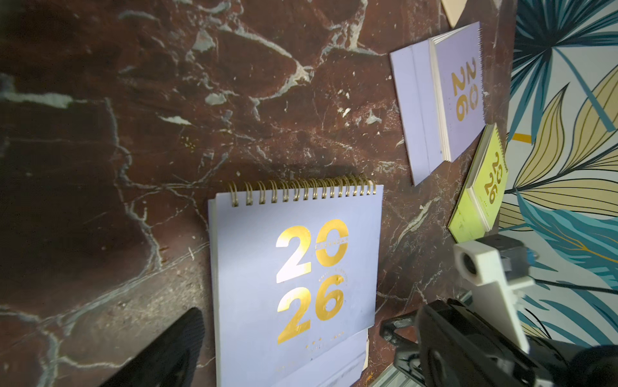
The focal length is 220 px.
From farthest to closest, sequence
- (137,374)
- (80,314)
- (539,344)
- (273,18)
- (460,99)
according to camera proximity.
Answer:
(460,99) > (539,344) > (273,18) > (80,314) > (137,374)

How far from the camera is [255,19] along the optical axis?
152 mm

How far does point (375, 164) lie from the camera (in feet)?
0.791

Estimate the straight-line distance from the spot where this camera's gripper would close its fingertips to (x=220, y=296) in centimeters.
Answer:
6.1

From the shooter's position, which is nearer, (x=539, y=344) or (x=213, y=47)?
(x=213, y=47)

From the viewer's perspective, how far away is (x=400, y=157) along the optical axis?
0.877ft

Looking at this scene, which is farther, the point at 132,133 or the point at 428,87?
the point at 428,87

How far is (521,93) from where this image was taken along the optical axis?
509 millimetres

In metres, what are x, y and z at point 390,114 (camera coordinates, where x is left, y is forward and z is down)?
(-0.095, 0.249, -0.084)

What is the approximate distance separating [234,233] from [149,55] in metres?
0.105

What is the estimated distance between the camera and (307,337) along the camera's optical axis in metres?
0.172

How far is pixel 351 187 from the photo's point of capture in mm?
184

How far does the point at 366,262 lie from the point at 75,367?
0.667ft

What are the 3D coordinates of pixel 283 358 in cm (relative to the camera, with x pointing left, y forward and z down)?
(1.8, 16.1, 11.5)

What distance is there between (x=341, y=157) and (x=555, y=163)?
22.96 inches

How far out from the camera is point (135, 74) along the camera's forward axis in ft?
0.390

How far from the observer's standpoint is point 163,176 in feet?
0.428

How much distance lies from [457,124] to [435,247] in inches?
6.96

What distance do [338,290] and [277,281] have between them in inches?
2.54

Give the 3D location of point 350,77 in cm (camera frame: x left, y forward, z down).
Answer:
(-4.1, 20.7, -10.4)

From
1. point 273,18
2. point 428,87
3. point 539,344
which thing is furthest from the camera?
point 428,87

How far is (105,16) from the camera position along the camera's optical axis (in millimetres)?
110

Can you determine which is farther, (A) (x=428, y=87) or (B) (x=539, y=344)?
(A) (x=428, y=87)

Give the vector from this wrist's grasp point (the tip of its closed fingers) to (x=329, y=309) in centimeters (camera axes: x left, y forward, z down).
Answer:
(-1.8, 8.8, 4.2)

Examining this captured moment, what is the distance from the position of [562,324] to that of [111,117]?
2.836ft

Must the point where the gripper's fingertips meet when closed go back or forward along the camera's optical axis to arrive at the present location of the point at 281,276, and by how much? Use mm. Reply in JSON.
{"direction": "forward", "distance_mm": 57}

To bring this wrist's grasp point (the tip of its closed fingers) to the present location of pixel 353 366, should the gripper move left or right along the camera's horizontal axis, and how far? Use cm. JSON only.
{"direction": "right", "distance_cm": 4.8}
